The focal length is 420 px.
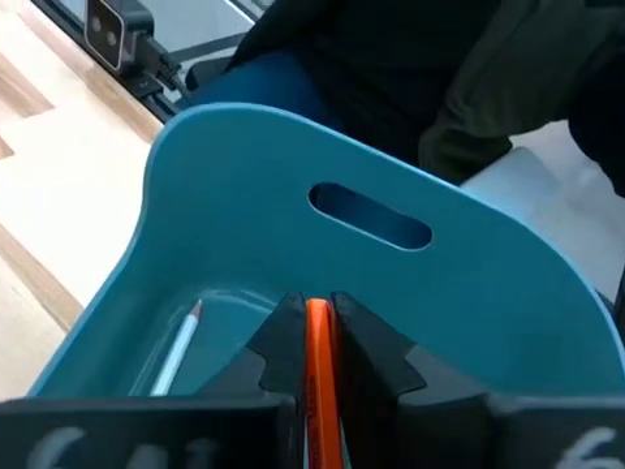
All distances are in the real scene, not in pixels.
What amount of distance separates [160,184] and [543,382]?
0.178 meters

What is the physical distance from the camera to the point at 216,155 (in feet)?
0.580

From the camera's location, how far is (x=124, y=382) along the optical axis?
0.199 m

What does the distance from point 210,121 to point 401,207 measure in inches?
3.63

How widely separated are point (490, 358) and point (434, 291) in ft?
0.131

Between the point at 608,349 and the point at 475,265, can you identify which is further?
the point at 475,265

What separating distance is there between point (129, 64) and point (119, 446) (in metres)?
0.335

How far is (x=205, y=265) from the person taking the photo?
23.0 centimetres

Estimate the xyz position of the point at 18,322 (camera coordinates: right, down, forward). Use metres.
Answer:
(-0.150, 0.045, 0.202)

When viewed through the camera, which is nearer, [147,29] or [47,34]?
[147,29]

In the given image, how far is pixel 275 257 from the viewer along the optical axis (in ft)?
0.751

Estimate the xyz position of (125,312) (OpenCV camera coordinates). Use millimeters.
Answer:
(-82, 34, 177)

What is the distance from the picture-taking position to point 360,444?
0.074 metres

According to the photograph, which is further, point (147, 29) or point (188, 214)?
point (147, 29)

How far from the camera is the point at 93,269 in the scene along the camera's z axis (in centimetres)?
23.3

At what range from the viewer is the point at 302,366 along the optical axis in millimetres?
67

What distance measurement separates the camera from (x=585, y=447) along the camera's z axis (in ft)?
0.124

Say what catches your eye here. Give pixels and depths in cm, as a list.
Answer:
- teal tray [248, 171]: 18.9 cm
